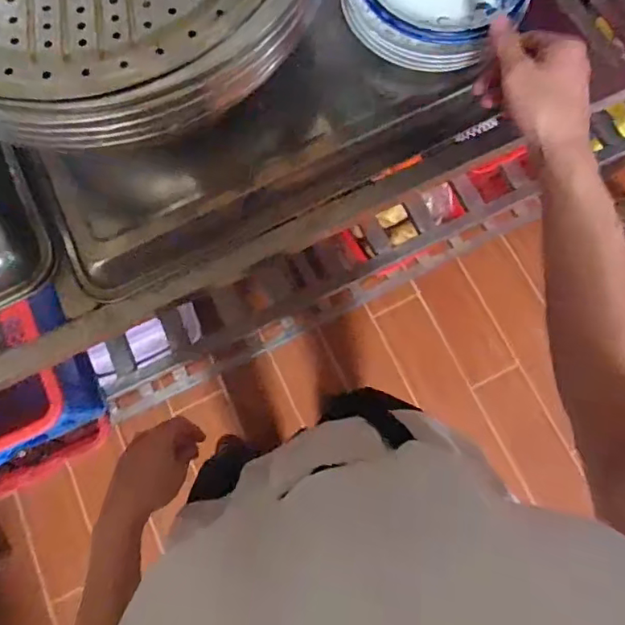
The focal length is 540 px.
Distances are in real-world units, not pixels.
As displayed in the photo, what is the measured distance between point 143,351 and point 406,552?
37.55 inches

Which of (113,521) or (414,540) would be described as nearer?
(414,540)

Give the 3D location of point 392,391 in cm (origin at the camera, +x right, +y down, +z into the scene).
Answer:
(20.4, 19.5, 146.4)

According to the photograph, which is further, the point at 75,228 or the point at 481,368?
the point at 481,368

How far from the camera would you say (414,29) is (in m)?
0.47

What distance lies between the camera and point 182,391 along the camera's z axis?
1.36m

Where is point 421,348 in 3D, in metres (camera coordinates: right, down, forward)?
(0.288, 0.087, 1.483)

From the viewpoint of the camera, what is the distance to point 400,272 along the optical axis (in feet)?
4.51

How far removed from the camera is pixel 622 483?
386mm

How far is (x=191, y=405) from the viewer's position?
1389 mm

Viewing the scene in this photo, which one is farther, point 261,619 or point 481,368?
point 481,368

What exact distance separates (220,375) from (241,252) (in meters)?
0.89

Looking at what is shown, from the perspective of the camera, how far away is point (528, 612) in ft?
1.00

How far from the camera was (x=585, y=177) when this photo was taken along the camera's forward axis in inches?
16.00

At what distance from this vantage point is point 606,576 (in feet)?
0.92

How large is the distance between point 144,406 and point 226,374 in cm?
21.4

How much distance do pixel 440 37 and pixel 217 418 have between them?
1143mm

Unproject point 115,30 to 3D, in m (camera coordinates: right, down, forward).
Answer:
(-0.135, -0.193, 0.345)

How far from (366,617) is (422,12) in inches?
18.47

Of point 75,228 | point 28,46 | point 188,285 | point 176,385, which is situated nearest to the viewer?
point 28,46

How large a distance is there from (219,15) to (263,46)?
38 millimetres

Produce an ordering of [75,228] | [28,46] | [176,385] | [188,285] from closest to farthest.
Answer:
[28,46] < [75,228] < [188,285] < [176,385]

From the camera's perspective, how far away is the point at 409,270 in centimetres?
137.8
